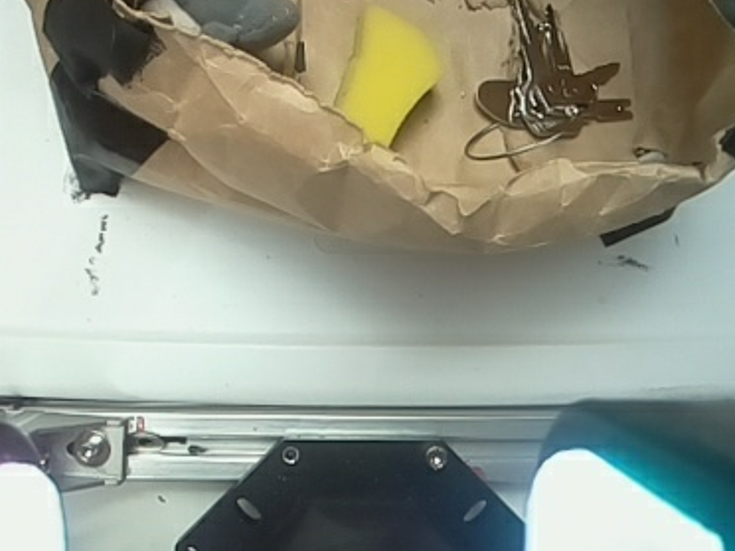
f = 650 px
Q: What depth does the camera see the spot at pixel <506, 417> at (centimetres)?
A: roughly 30.4 cm
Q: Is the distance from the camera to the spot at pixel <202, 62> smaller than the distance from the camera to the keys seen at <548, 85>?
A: yep
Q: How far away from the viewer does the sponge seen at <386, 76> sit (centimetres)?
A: roughly 27.5 cm
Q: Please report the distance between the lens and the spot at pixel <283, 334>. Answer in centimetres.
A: roughly 29.2 cm
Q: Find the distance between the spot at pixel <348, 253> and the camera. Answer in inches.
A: roughly 11.7 in
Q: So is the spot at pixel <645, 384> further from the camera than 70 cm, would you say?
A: nope
